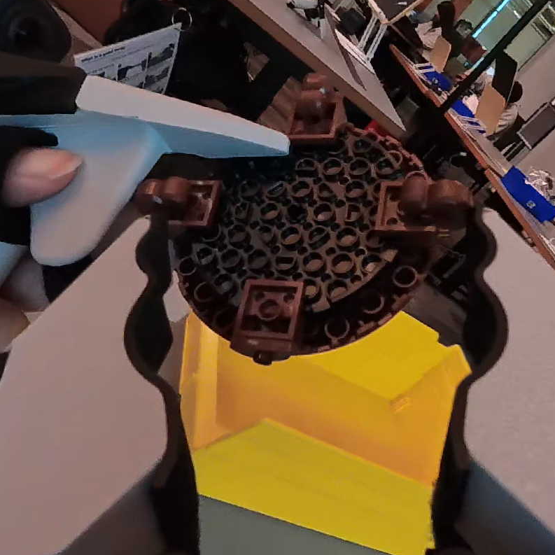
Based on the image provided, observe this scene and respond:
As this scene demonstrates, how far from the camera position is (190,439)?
1.210 feet

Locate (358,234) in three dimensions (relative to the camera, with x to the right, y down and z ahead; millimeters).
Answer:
(23, -12, 152)

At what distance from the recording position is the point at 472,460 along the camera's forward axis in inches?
2.78

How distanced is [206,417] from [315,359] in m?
0.231

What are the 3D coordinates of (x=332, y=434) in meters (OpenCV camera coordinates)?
(0.055, 0.147, 0.536)

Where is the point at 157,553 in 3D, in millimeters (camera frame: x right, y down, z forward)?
(-15, 35, 75)

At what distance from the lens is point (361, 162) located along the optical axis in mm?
163

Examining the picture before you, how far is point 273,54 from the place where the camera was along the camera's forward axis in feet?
4.755

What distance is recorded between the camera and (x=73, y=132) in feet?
0.582

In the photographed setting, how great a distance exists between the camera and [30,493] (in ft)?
0.235

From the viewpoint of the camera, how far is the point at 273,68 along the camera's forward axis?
1496 millimetres

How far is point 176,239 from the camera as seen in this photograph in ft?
0.558

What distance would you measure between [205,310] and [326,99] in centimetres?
7.2

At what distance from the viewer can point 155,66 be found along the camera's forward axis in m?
1.403
